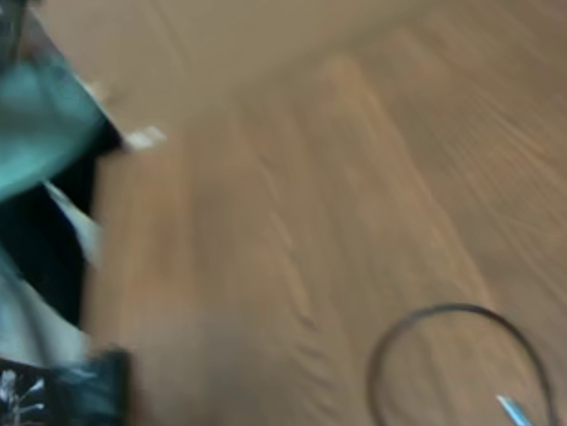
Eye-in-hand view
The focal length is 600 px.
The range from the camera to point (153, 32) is 88 centimeters.
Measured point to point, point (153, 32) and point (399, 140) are 41 centimeters apart.
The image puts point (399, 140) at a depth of 72 centimeters.
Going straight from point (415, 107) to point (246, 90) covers 31 centimeters.
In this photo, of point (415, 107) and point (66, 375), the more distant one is point (415, 107).
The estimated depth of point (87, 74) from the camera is 91 centimeters.
